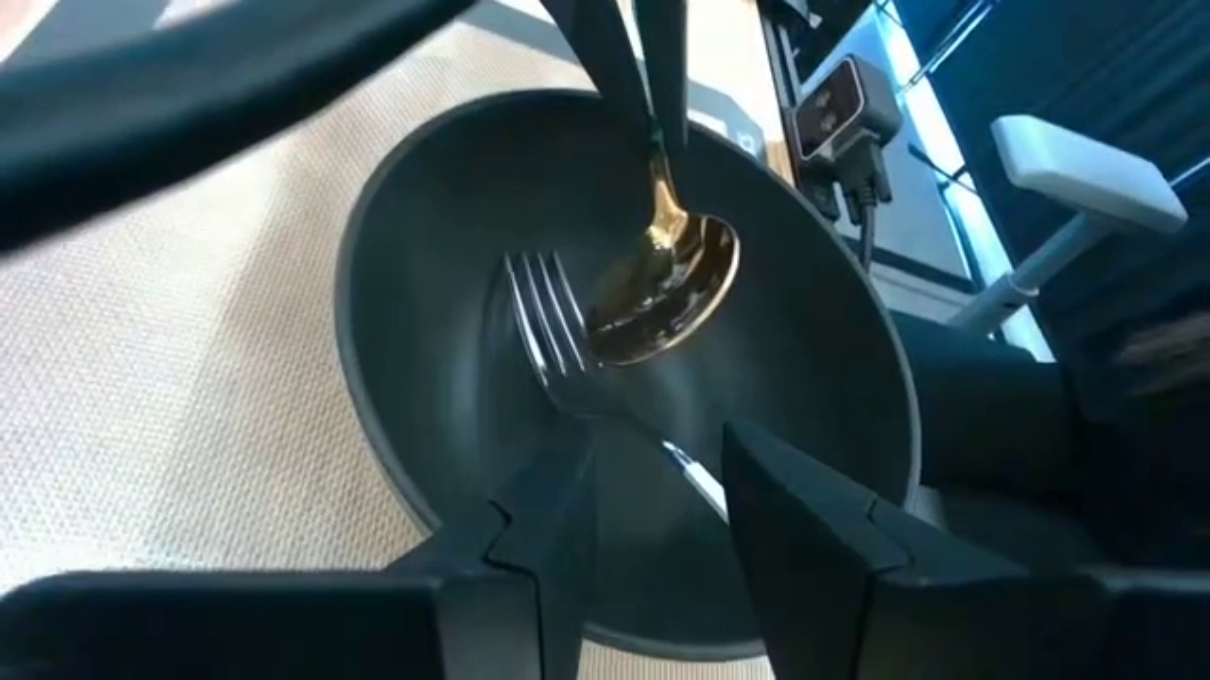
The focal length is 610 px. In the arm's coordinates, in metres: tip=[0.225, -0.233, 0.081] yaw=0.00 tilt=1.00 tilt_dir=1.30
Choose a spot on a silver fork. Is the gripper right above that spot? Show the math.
Silver fork: pixel (551, 340)
Where the gripper would land: (512, 585)
Gap right in the image ≈ 0.000 m
Gap up in the image ≈ 0.078 m
Image right, in the arm's axes = (cos(yaw), sin(yaw)) = (cos(0.00), sin(0.00)) = (1.000, 0.000)
Image up, in the arm's axes = (-sin(yaw), cos(yaw)) = (0.000, 1.000)
Move = gap right * image right + gap up * image up = 0.000 * (1.000, 0.000) + 0.078 * (0.000, 1.000) = (0.000, 0.078) m
New position = tip + move = (0.225, -0.233) + (0.000, 0.078) = (0.225, -0.155) m
Distance to move = sqrt(0.000^2 + 0.078^2) = 0.078 m
Lined up (within 0.02 m)? 0.078 >= 0.02, so no
